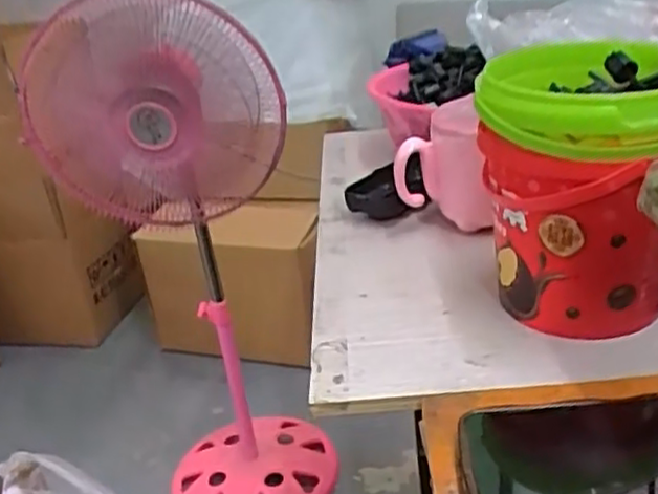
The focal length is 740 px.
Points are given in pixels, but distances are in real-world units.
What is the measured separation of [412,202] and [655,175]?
0.297m

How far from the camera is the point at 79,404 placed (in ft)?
5.794

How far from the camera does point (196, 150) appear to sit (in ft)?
3.346

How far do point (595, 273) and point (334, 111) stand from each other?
4.049ft

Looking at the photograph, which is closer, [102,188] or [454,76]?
[454,76]

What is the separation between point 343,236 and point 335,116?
1078 mm

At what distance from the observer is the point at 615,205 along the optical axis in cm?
39.3

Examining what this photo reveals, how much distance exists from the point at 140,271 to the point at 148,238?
0.374 ft

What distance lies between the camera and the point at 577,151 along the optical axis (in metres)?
0.385

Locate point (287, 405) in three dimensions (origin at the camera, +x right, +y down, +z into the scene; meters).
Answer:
(-0.095, 0.365, 1.703)

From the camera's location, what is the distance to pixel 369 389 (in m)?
0.436

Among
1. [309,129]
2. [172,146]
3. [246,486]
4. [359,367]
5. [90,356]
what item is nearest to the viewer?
[359,367]

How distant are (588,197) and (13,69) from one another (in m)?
1.451

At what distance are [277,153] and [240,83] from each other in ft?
0.359

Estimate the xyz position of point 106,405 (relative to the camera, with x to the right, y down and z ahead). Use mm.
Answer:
(-516, 367, 1734)

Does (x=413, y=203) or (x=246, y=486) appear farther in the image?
(x=246, y=486)

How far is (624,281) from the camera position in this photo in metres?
0.424

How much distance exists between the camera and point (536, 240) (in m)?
0.431

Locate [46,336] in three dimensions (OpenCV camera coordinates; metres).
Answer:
(-0.701, 0.222, 1.874)

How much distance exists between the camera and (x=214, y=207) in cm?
107.3

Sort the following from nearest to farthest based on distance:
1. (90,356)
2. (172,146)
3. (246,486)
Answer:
(172,146)
(246,486)
(90,356)

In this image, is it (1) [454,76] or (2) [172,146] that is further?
(2) [172,146]

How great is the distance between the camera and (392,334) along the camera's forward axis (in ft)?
1.572
